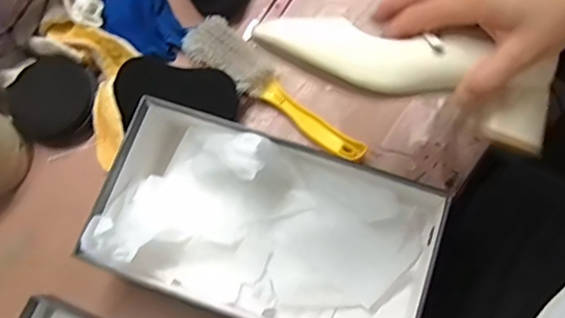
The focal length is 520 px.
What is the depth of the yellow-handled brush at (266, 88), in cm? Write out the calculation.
Edges: (195, 25), (357, 161)
Physical size across the line of sight ≈ 22.6 cm
Size in pixels = √((357 − 195)² + (161 − 25)²) = 212 px
Distance = focal length × physical size / size in pixels = 520 × 22.6 / 212 = 55.4 cm
